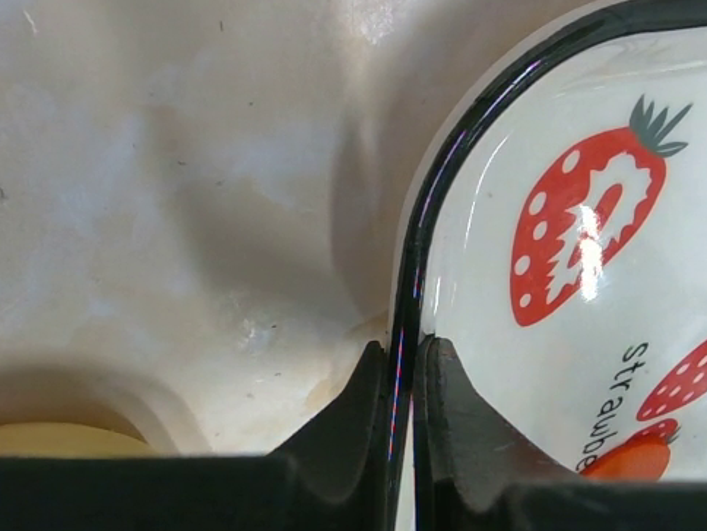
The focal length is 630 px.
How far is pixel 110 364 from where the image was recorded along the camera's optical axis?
5.19 inches

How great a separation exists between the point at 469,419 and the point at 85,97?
77 millimetres

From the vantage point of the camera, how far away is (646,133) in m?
0.145

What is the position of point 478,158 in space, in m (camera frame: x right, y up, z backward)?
(0.026, 0.022, -0.130)

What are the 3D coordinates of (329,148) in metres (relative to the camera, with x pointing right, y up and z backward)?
(-0.004, 0.022, -0.120)

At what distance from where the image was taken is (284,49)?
0.347 ft

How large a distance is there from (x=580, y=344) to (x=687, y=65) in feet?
0.294

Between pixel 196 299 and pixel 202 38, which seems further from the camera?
pixel 196 299

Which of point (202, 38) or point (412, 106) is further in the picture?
point (412, 106)

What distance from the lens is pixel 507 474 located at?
0.076 m

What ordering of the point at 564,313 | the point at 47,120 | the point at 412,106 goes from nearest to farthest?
1. the point at 47,120
2. the point at 412,106
3. the point at 564,313

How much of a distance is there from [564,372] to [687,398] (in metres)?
0.095

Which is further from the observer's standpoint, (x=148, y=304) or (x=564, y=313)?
(x=564, y=313)

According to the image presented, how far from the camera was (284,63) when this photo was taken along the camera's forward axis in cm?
10.7

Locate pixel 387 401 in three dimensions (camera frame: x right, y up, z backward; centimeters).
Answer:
(0.7, -2.5, -11.8)

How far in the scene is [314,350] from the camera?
152 millimetres

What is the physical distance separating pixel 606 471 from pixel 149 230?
0.753ft

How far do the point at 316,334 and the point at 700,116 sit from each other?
0.108 m

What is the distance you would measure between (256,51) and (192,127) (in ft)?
0.054

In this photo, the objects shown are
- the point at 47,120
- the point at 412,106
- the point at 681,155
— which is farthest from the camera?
the point at 681,155

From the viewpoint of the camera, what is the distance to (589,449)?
24.6cm

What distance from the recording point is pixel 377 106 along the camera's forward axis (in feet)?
0.389

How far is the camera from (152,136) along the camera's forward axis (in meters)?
0.107
